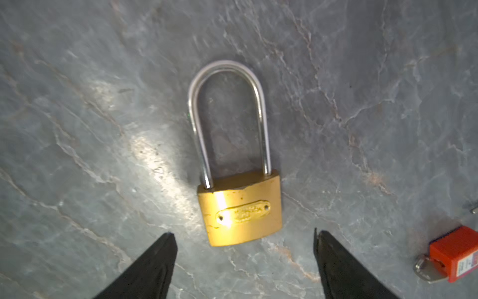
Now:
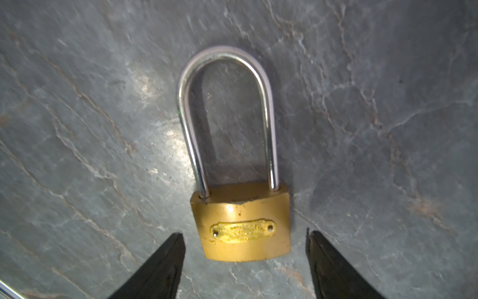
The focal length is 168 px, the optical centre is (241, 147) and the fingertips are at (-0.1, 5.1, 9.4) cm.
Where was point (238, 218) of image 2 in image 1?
[240, 202]
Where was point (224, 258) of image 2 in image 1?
[227, 242]
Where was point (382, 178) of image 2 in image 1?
[344, 159]
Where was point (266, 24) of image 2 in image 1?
[256, 44]
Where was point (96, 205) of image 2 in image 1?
[95, 212]
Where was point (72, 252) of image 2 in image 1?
[62, 269]
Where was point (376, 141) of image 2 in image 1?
[338, 131]
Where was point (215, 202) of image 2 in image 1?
[221, 190]
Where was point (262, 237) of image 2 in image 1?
[260, 216]
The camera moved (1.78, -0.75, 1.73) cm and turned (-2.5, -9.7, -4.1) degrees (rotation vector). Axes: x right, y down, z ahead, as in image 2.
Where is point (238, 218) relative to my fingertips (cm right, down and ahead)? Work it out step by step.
Match in image 1: (240, 202)
Lens distortion: small
Corrected for the turn = (240, 202) rotated by (2.5, 9.7, 4.1) degrees = (265, 195)
Parallax in x = 265 - 238 = 27 px
Pixels from centre = 265 - 241 = 24 px
Depth = (focal length * move right - pixels from centre * move ahead) / parallax = (168 * 1.78 - 24 * 1.73) / 27 = (299.04 - 41.52) / 27 = 257.52 / 27 = 9.5 cm
Right of the camera ≈ -0.2 cm
Down from the camera ≈ 3.8 cm
From the fingertips = (right, down, depth) - fingertips = (-0.2, 3.8, 9.5) - (-0.1, 5.1, 9.4) = (-0.1, -1.3, 0.1) cm
Between the fingers? maybe
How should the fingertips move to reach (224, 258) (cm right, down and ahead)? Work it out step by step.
Match in image 1: (227, 242)
Lens distortion: small
Corrected for the turn = (227, 242) rotated by (2.5, 9.7, 4.1) degrees = (249, 232)
Parallax in y = 232 - 258 = -26 px
Pixels from centre = 232 - 147 = 85 px
Depth = (focal length * move down - pixels from centre * move ahead) / parallax = (168 * (-0.75) - 85 * 1.73) / (-26) = (-126 - 147.05) / (-26) = -273.05 / (-26) = 10.5 cm
Right of the camera ≈ -1.1 cm
Down from the camera ≈ 6.5 cm
From the fingertips = (right, down, depth) - fingertips = (-1.1, 6.5, 10.5) - (-0.1, 5.1, 9.4) = (-1.0, 1.4, 1.1) cm
Between the fingers? maybe
